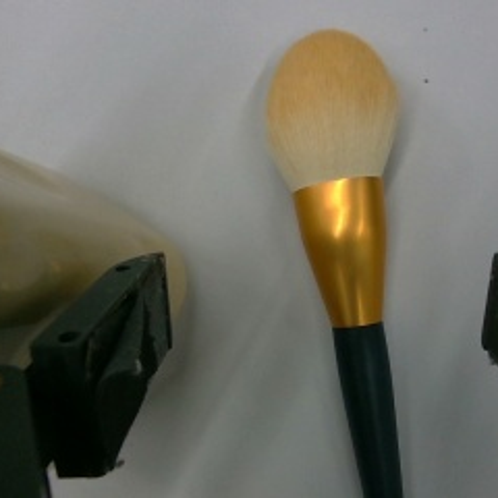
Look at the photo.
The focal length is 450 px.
Is the width of the gold ferrule @ (339, 206) above 2.4 in?
=> no
How big is the gold ferrule @ (339, 206) along its longest side in inches? No need to be exact.
=> about 2 in
what is distance of the gold ferrule @ (339, 206) to the camera
Measure in inches. No need to be exact.
=> about 5 in
